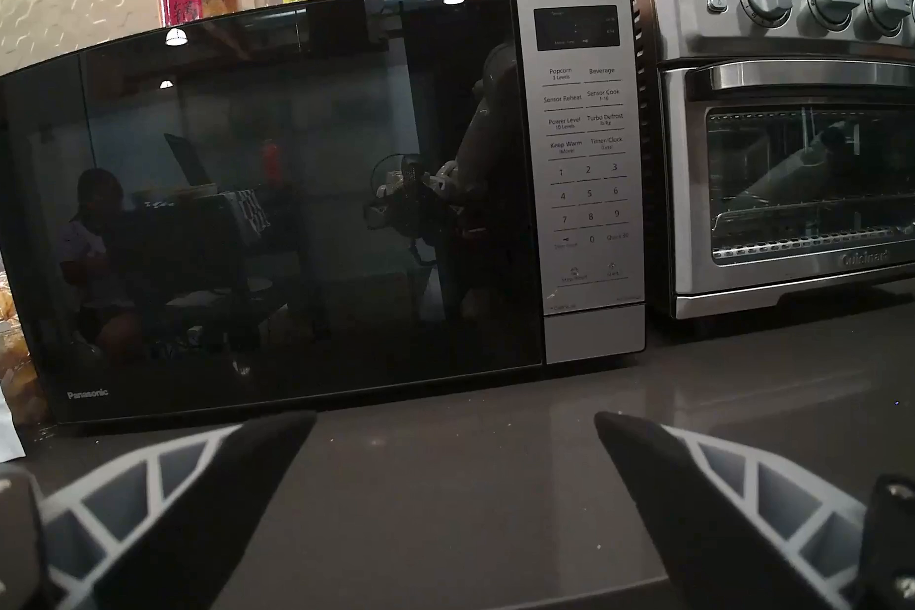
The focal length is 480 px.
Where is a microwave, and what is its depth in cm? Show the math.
Pixel: (385, 189)
Edges: (297, 3), (352, 392)
Size in the image = sqrt((352 - 297)^2 + (392 - 3)^2) = 393 px
True size ≈ 28.6 cm
Distance = focal length * true size / size in the image = 480 * 28.6 / 393 = 34.9 cm
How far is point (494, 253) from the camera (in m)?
0.36
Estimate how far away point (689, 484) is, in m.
0.08
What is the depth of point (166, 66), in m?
0.30
